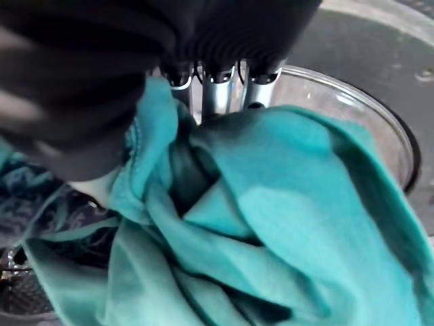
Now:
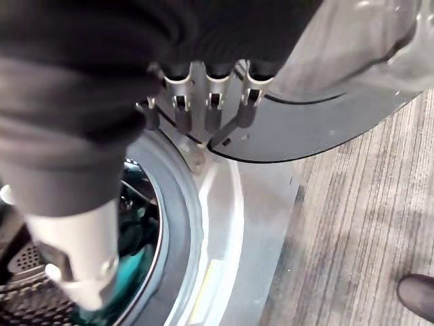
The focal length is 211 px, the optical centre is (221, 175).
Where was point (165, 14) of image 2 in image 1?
on the gripper
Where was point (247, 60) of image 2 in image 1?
on the gripper
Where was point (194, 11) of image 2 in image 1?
on the gripper
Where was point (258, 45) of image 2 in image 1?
on the gripper
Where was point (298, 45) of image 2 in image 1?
on the gripper
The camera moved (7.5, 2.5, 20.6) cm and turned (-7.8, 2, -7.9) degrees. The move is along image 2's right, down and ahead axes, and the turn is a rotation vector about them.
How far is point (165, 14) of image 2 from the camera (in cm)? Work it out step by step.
Match in image 1: it moves with the camera, so can't triangulate
Depth: about 5.8 cm
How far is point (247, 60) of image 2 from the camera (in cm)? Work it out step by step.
Match in image 1: it moves with the camera, so can't triangulate
Depth: about 6.4 cm
